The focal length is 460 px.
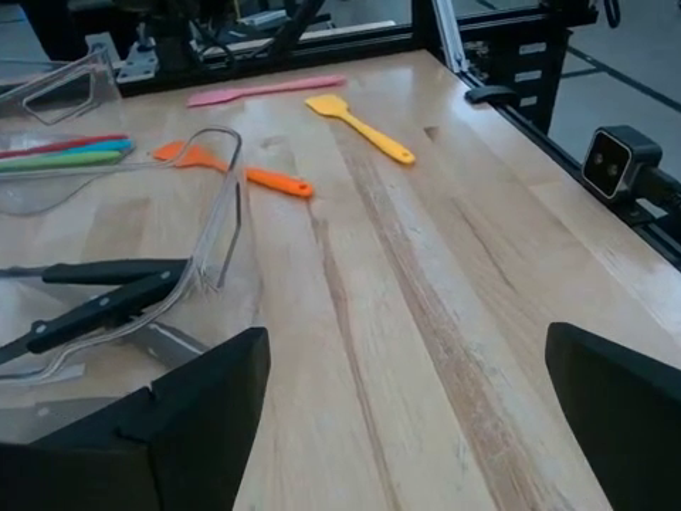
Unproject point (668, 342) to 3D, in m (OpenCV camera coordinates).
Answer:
(0.187, 0.050, 0.250)

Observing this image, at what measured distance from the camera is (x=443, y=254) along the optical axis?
0.33 meters

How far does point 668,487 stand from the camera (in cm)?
6.7

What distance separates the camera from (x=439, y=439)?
226 millimetres

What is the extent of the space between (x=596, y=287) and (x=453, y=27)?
0.45 m

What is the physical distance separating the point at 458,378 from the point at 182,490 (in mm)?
206

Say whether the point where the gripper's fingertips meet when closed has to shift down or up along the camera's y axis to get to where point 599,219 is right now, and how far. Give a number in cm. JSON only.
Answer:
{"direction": "up", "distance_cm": 4.8}

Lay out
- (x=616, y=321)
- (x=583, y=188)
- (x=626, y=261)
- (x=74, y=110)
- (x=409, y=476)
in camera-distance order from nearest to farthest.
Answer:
(x=409, y=476) → (x=616, y=321) → (x=626, y=261) → (x=583, y=188) → (x=74, y=110)

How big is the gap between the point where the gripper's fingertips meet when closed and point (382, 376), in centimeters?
15.6

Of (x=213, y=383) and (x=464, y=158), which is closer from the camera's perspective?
(x=213, y=383)

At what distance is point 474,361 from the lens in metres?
0.26

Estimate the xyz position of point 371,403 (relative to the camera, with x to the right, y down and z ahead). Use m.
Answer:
(0.017, 0.080, 0.246)

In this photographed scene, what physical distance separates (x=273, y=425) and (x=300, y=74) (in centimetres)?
52.4

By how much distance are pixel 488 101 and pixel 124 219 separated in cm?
39.9

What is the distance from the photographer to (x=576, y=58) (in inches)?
105.45

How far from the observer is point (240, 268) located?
0.34m

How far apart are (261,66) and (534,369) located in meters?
0.56

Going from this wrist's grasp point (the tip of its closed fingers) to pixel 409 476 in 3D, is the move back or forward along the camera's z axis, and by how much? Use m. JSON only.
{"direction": "forward", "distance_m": 0.105}

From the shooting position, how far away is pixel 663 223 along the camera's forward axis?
1.078 ft

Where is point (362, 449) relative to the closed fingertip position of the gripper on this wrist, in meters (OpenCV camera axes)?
(-0.004, 0.076, 0.118)

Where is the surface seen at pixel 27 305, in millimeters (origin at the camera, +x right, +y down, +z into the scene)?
(-223, 36, 336)

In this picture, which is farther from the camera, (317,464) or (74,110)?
(74,110)

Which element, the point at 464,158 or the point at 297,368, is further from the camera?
the point at 464,158

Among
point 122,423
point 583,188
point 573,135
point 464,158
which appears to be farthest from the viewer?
point 573,135

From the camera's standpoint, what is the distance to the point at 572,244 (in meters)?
0.32

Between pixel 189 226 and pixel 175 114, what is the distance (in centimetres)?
25.2

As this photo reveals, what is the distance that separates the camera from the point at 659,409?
0.224 ft
